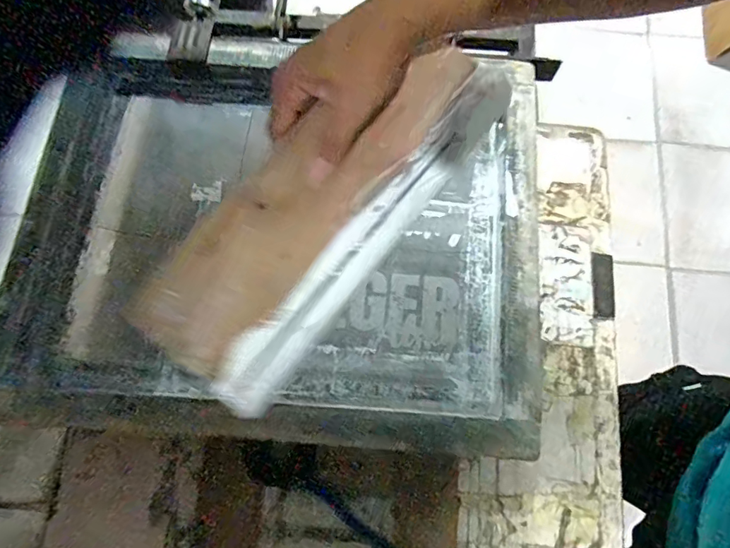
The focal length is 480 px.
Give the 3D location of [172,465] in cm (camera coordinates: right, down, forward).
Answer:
(-20.0, 19.9, 50.0)

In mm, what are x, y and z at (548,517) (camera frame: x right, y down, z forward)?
(197, 262, 517)

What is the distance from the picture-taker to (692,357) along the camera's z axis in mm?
1383

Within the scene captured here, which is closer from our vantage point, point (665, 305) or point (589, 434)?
point (589, 434)

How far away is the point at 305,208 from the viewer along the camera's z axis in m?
0.349

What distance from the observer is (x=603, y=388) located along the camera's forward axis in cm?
54.9

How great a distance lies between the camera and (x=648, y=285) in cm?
140.4

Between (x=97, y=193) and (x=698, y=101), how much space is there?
177.3 centimetres

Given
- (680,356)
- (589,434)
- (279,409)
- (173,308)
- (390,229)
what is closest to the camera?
(173,308)

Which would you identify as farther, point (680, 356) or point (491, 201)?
point (680, 356)

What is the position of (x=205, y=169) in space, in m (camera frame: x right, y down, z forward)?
(-0.203, -0.133, 0.611)

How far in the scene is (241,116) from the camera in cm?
62.1

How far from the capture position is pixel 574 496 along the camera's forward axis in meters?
0.522

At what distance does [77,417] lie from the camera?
0.485m

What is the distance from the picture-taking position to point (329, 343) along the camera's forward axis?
1.752 feet

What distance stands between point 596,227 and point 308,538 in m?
0.495

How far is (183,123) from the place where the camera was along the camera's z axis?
0.617m

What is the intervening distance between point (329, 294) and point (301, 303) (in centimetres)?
2.3

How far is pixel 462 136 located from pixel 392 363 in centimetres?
26.0

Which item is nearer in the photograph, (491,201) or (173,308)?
(173,308)

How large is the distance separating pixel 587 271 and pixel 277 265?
16.22 inches

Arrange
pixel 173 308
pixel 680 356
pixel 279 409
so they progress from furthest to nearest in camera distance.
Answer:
1. pixel 680 356
2. pixel 279 409
3. pixel 173 308

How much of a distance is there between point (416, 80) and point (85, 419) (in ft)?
1.496
